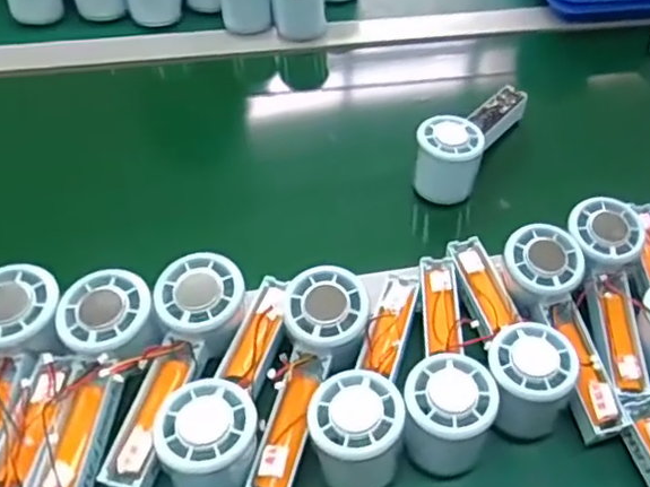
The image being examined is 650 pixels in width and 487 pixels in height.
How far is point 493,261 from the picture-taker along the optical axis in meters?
0.495

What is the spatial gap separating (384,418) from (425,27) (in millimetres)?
554

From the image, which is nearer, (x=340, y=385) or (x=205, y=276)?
(x=340, y=385)

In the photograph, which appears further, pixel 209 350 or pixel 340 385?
pixel 209 350

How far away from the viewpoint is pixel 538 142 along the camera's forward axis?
0.886 metres

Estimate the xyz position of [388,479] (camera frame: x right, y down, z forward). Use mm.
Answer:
(41, 149, 427)

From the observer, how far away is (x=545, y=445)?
448 mm

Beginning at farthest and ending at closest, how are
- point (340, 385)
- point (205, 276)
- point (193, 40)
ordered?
point (193, 40), point (205, 276), point (340, 385)

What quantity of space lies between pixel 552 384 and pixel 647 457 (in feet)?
0.261

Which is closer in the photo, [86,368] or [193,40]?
[86,368]

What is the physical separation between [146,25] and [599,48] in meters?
0.525

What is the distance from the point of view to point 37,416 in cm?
43.2

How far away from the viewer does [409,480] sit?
0.439 meters

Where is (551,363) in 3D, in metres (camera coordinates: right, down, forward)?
(0.145, 0.077, 0.415)

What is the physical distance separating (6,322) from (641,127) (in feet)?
2.254

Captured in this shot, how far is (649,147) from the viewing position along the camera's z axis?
0.765 m

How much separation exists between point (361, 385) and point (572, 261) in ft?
0.587

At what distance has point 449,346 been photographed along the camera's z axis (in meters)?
0.451

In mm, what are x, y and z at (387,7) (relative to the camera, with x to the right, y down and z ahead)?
(76, -288, 789)

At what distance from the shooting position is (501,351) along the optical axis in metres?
0.425

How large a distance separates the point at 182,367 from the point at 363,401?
4.98 inches

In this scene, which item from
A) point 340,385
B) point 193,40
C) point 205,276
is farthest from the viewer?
point 193,40

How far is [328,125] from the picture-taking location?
4.060 feet
